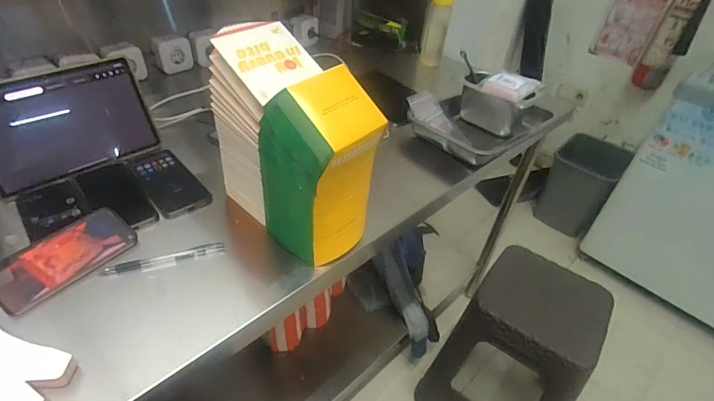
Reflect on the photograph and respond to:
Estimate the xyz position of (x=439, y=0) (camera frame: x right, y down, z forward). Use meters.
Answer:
(0.215, -0.528, 1.042)

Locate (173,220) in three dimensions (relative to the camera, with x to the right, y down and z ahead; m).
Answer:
(-0.291, 0.031, 0.618)

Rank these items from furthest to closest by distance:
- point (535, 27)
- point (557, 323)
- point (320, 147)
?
point (535, 27)
point (557, 323)
point (320, 147)

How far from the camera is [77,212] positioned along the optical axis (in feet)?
1.90

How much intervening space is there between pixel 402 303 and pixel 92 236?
2.930 feet

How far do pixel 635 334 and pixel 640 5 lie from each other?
46.99 inches

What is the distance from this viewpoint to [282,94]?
41.9 centimetres

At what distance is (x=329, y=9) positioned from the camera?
3.746 ft

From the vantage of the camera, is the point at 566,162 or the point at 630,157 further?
the point at 566,162

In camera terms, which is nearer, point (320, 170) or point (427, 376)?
point (320, 170)

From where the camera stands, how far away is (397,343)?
1.21 meters

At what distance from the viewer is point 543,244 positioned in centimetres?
174.3

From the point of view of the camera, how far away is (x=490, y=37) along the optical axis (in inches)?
72.47

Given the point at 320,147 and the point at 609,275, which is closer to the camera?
the point at 320,147

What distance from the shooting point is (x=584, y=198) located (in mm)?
1546

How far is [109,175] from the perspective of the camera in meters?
0.64

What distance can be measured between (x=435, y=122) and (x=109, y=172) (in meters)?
0.61

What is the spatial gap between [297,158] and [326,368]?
2.952 ft

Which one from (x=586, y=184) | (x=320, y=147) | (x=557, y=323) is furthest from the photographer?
(x=586, y=184)

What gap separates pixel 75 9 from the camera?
0.88m

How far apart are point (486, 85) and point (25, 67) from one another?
95.3 cm

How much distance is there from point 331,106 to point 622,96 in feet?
5.53

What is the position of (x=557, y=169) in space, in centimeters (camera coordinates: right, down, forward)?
(82.3, -13.0, 166.0)
